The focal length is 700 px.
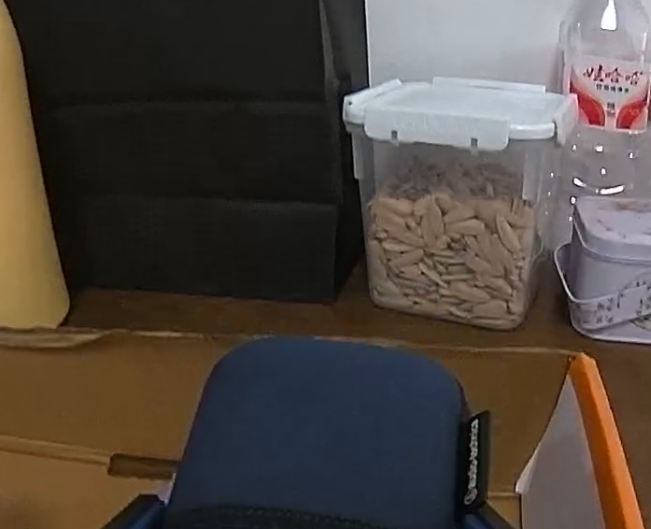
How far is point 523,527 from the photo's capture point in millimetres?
247

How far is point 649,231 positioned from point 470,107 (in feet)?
0.406

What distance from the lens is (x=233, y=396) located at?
5.72 inches

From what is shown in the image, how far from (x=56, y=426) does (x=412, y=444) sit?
215 mm

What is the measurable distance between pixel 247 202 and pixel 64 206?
139 mm

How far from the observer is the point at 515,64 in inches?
18.32

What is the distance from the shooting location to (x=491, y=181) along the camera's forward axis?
1.186 feet

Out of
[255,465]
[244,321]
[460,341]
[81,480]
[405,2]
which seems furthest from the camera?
[405,2]

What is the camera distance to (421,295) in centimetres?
40.8

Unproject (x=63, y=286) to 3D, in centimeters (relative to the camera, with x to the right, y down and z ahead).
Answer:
(-16.9, 1.2, 42.7)

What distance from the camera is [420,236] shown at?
391mm

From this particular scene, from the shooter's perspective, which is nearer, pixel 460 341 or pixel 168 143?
pixel 460 341

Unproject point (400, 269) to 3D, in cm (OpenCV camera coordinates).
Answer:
(4.4, 0.3, 40.6)

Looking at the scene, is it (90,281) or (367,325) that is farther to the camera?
(90,281)

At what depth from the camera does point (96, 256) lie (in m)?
0.471

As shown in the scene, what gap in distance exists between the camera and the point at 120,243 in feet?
1.517

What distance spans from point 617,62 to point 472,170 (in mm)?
140

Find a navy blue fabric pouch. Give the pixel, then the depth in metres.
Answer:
[326,436], 0.135 metres
